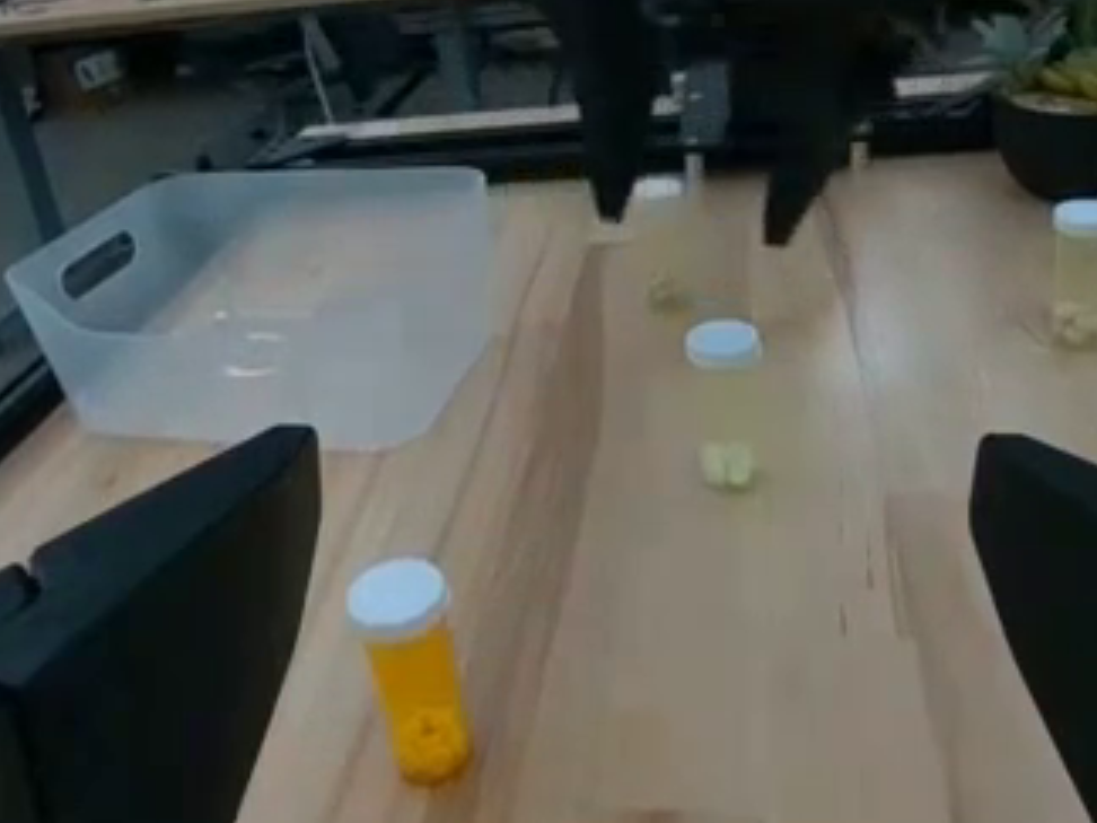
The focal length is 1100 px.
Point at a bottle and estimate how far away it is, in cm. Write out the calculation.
Position in the image: (401, 591)
Endpoints: (375, 684), (455, 657)
Span in the image = sqrt((455 - 375)^2 + (684 - 657)^2) = 84 px
Actual span: about 2.2 cm
Depth = focal length * actual span / span in the image = 1100 * 2.2 / 84 = 28.8 cm
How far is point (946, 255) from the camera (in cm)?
57.5
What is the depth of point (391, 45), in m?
3.341
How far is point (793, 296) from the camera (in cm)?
55.6
